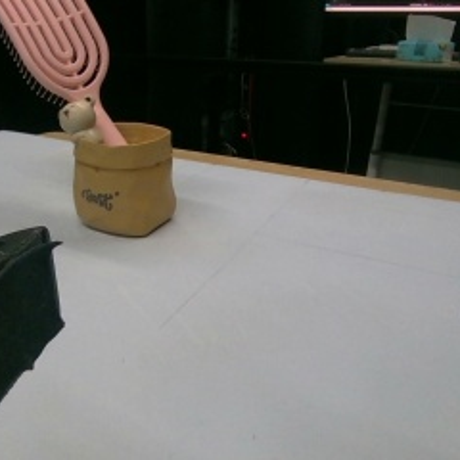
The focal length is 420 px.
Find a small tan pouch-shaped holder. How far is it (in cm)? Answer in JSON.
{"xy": [123, 173], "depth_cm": 31.1}
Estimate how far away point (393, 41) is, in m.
1.516
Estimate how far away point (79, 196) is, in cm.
33.8
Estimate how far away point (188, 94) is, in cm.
160.7
